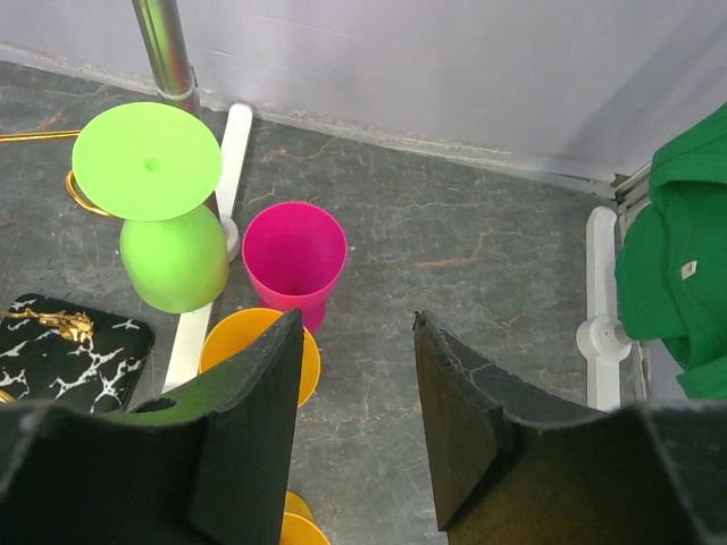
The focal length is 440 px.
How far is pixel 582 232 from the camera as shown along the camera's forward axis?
616 mm

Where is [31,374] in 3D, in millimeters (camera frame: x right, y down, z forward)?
(-318, 96, 420)

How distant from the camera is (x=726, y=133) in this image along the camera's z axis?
1.169ft

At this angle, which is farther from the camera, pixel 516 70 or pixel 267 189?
pixel 267 189

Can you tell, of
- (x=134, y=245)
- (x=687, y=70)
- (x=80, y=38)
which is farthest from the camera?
(x=80, y=38)

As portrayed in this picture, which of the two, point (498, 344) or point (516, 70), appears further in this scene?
point (498, 344)

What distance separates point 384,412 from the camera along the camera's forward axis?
48.1 cm

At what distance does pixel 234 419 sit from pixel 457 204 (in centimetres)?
55.9

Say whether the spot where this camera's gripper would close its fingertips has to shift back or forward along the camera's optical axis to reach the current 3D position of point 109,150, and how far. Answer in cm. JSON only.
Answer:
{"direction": "forward", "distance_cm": 8.8}

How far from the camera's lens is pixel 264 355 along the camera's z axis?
0.103m

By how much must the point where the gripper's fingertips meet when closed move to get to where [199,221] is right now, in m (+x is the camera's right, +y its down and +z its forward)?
(-0.115, -0.054, 0.165)

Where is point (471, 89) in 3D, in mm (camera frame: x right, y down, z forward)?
(127, -217, 517)

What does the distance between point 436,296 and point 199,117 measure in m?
0.340

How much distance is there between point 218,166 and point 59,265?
13.50 inches

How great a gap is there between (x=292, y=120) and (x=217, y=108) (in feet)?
0.326

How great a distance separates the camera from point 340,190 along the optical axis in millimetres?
573

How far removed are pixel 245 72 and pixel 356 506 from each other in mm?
500

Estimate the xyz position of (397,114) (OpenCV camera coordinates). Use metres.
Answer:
(0.043, -0.204, 0.565)

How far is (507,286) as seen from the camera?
0.564 metres

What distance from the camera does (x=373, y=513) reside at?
1.456ft

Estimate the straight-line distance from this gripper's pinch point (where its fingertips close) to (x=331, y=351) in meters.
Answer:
0.355

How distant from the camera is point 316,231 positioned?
39.3cm

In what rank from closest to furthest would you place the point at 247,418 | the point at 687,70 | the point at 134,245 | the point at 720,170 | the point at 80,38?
1. the point at 247,418
2. the point at 134,245
3. the point at 720,170
4. the point at 687,70
5. the point at 80,38

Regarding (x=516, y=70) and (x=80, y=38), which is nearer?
(x=516, y=70)

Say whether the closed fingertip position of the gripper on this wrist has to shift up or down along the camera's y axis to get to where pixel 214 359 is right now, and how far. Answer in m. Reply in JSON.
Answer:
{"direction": "down", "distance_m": 0.047}

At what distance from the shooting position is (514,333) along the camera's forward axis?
542 millimetres

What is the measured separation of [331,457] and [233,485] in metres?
0.419
